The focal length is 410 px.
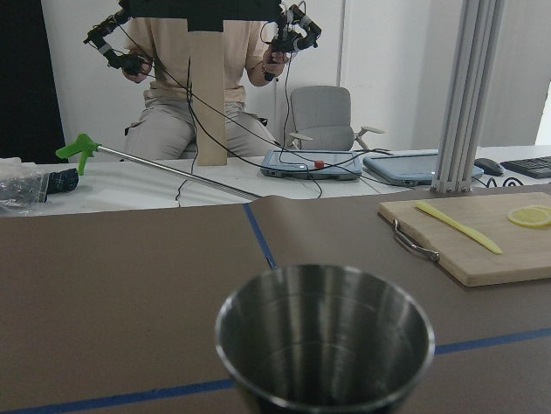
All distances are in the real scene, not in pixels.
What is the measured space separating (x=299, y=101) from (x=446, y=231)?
6.535 ft

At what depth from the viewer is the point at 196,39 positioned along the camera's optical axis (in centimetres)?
115.4

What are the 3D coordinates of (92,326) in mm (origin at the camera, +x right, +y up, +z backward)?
(-179, -117, -399)

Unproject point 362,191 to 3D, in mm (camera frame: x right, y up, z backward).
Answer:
(235, 41, -1090)

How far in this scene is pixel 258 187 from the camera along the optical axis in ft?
3.65

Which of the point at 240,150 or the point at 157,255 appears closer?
the point at 157,255

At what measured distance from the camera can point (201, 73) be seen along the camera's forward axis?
1.19 m

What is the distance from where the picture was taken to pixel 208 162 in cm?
128.1

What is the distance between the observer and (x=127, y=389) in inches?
12.83

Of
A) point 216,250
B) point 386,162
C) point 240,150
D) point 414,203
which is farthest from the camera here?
point 240,150

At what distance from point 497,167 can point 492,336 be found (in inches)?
40.82

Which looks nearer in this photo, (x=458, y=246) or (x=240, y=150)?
(x=458, y=246)

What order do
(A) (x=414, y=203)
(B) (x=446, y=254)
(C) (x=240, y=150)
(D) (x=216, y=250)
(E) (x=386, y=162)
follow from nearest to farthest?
(B) (x=446, y=254), (D) (x=216, y=250), (A) (x=414, y=203), (E) (x=386, y=162), (C) (x=240, y=150)

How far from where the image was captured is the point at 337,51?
2593 millimetres

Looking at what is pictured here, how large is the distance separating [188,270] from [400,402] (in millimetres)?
357

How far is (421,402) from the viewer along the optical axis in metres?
0.32

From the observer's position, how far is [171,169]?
1041 millimetres

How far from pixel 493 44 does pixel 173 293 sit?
64.3 centimetres

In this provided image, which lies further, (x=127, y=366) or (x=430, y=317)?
(x=430, y=317)

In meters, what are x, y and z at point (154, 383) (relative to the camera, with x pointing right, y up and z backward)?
(-0.099, -0.145, -0.332)

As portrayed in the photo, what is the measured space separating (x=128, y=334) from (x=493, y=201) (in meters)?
0.61

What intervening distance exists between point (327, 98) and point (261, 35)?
0.93 meters

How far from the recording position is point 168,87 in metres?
1.64
